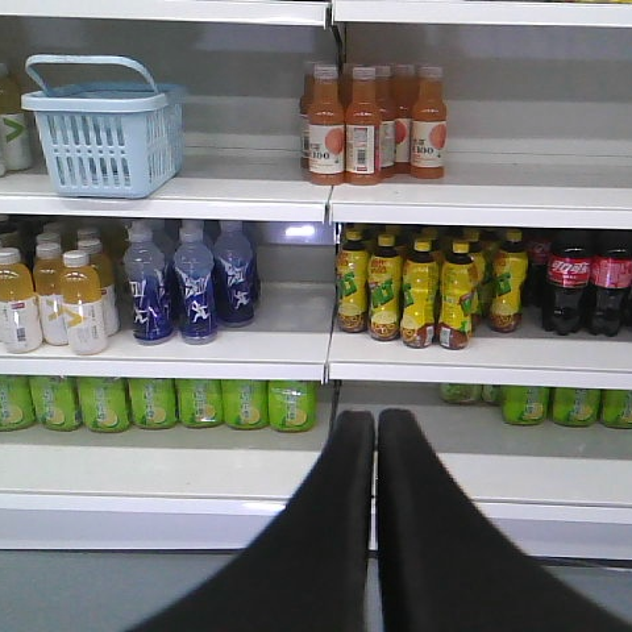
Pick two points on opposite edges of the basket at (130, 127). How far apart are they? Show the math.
True size ≈ 25.2 cm
Opposite edges: (36, 127), (182, 127)
Size in pixels = 182 − 36 = 146 px
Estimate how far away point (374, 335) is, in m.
1.259
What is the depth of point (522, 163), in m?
1.352
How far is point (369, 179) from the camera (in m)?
1.162
